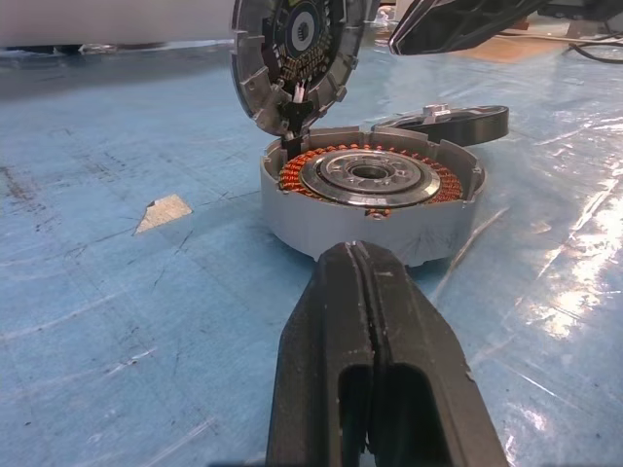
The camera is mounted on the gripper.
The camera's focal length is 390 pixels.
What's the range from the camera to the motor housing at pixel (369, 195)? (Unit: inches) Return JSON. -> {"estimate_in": 6.0}
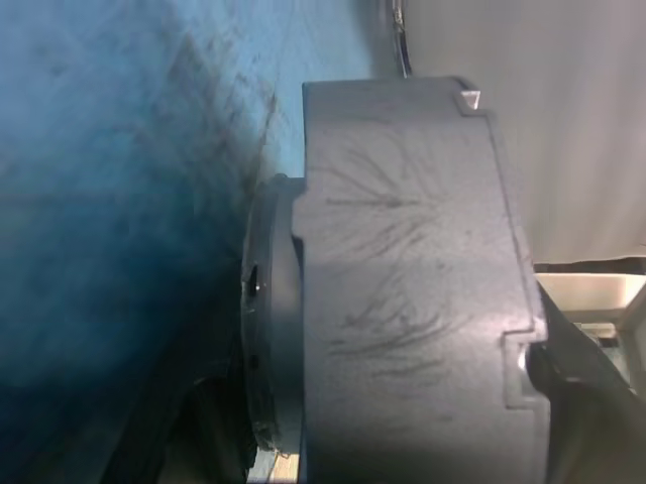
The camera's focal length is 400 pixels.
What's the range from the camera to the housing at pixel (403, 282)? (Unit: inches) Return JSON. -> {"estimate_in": 2.2}
